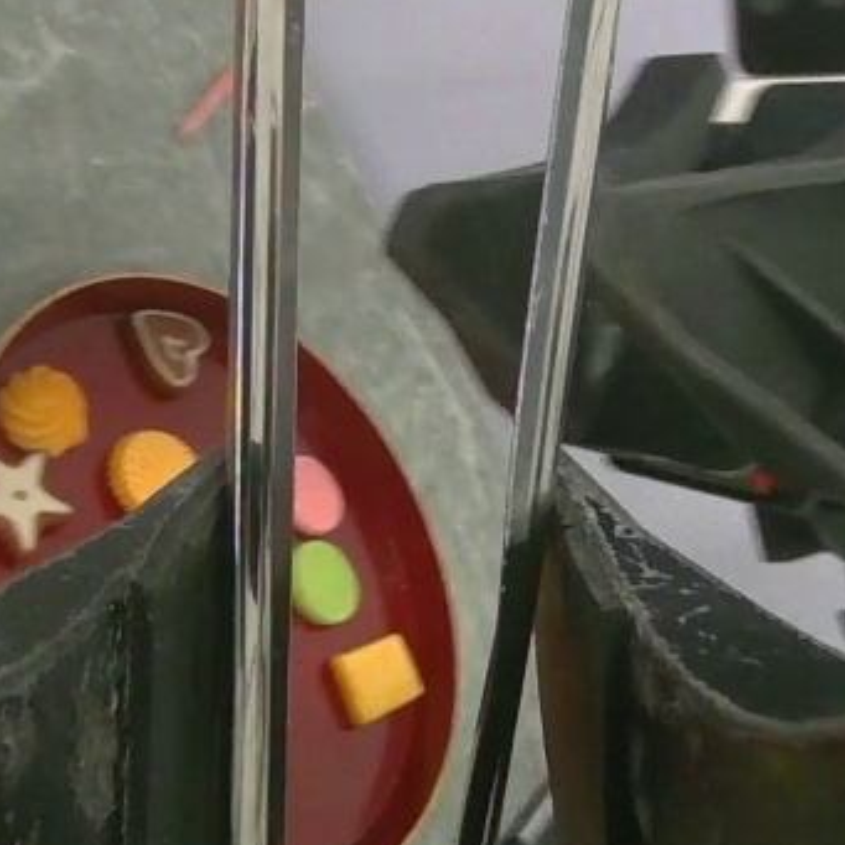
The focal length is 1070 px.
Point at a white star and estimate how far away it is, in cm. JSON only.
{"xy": [13, 501], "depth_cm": 42.8}
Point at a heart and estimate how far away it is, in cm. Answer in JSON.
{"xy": [174, 340], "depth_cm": 55.2}
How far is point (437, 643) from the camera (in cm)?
59.8
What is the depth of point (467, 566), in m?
0.69
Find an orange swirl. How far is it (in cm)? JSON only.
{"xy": [43, 407], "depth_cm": 46.3}
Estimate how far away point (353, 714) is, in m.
0.53
